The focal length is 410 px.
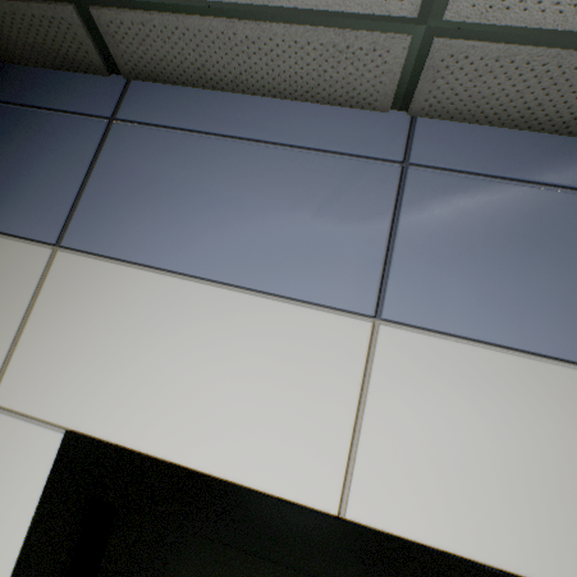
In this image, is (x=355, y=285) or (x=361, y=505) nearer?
(x=361, y=505)

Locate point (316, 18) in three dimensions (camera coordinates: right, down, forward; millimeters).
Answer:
(69, -721, 1098)

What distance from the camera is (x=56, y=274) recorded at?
1.20 metres

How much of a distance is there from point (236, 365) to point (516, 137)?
1.08m

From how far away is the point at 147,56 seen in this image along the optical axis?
1.31m

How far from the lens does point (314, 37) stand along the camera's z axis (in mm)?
1138

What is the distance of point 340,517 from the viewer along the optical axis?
0.99 m

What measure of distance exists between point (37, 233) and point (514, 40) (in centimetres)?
144

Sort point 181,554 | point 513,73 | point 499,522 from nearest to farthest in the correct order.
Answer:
point 499,522 < point 181,554 < point 513,73

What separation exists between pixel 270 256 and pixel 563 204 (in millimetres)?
833

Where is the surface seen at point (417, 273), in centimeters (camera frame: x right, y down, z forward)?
(35, -4, 119)

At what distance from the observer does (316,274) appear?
3.90ft

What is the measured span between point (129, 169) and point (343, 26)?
0.77m

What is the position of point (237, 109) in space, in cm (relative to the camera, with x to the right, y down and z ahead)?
(-18, -61, 137)

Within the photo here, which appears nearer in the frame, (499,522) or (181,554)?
(499,522)

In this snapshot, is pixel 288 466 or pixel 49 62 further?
pixel 49 62

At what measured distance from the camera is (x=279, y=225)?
48.7 inches

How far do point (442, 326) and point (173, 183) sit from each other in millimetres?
906

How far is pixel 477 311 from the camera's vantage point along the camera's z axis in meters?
1.15

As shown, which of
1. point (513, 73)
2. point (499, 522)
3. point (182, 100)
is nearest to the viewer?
point (499, 522)

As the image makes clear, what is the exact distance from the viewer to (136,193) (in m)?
1.28

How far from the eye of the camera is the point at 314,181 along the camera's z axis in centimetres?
128

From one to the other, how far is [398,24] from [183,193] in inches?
29.4
